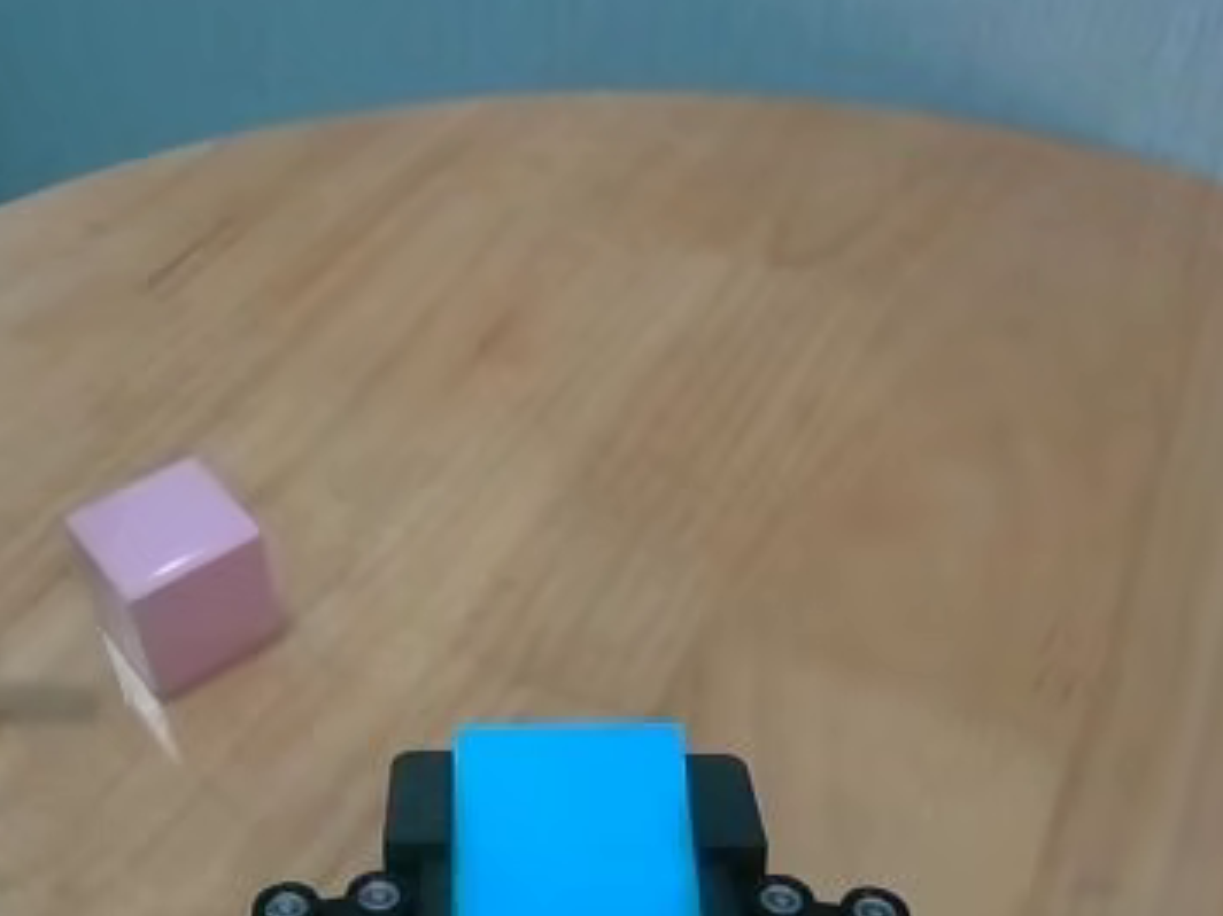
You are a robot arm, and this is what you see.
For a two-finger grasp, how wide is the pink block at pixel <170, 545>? 3.5 centimeters
